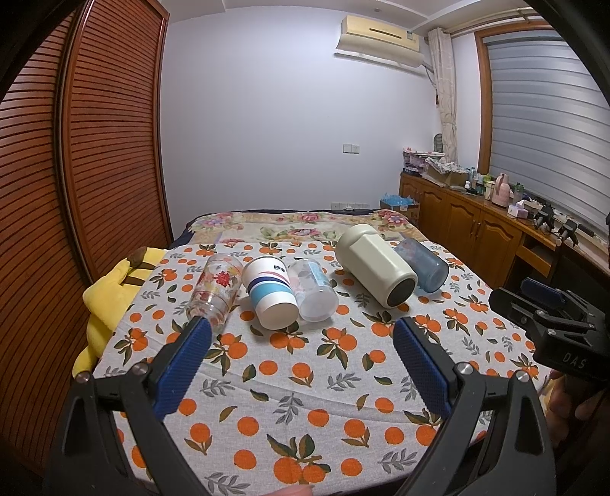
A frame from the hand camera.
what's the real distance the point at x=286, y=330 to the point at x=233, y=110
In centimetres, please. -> approximately 213.6 centimetres
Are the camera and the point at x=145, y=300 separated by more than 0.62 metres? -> no
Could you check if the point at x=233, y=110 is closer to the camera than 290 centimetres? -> yes
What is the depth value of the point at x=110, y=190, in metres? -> approximately 0.648 metres
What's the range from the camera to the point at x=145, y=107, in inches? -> approximately 31.4 inches
